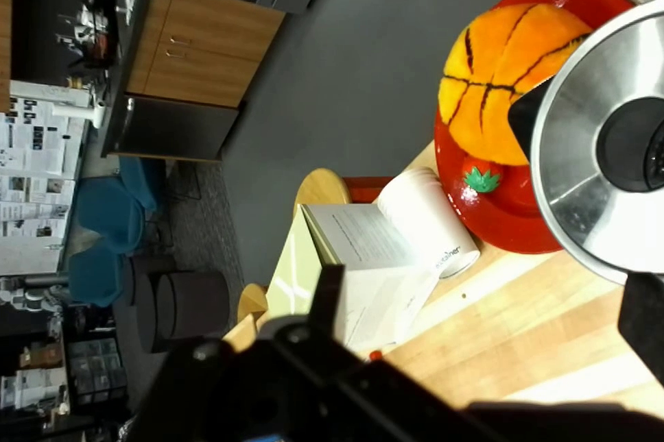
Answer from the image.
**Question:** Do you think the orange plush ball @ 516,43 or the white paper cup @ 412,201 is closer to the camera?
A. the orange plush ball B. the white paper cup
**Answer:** A

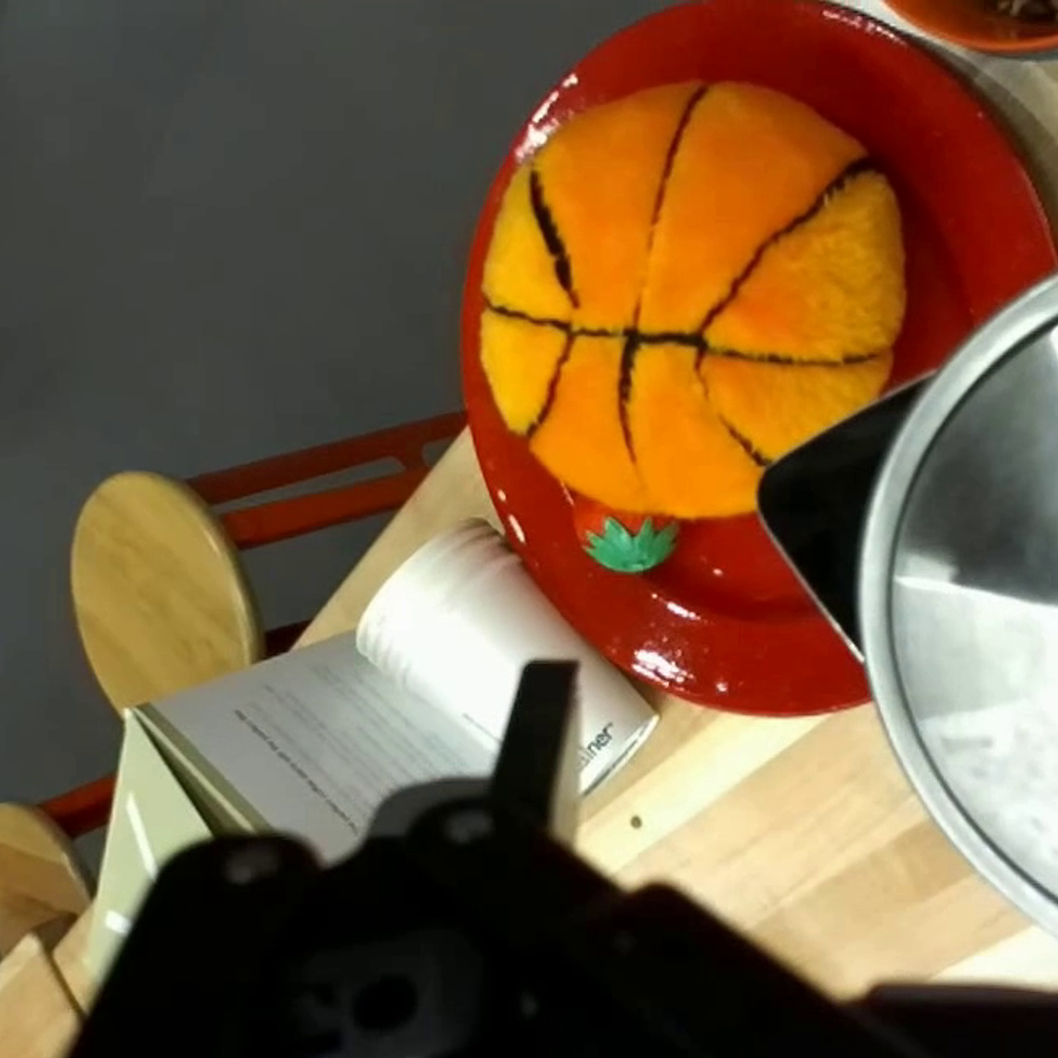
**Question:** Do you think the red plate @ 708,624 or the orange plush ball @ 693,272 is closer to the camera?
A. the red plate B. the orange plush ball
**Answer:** B

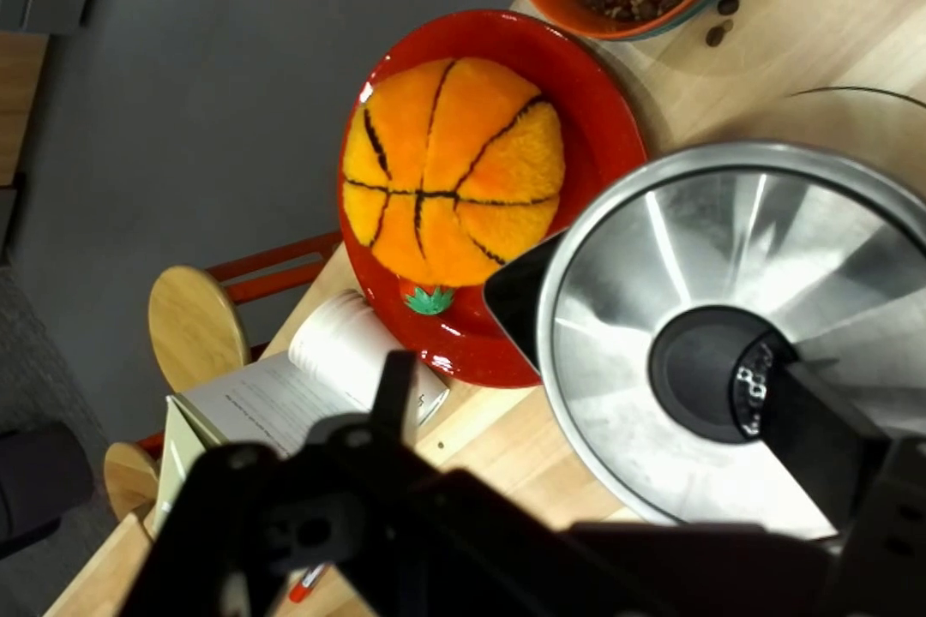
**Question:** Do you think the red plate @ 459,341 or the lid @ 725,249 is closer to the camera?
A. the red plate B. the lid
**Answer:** B

